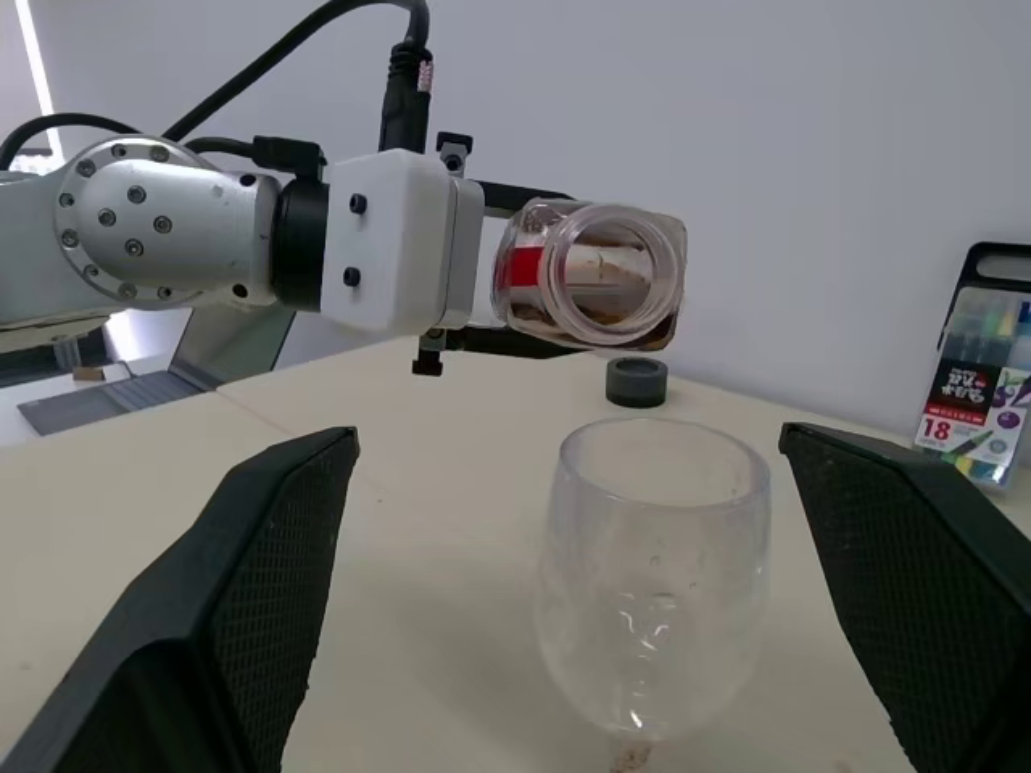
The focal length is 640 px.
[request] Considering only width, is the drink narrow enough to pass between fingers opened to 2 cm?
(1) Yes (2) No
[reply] (2) No
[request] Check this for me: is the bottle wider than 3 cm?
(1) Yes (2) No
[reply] (1) Yes
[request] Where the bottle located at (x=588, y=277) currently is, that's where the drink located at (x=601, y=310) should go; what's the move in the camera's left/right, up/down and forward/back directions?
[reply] 0.4 cm left, 0.9 cm up, 0.3 cm back
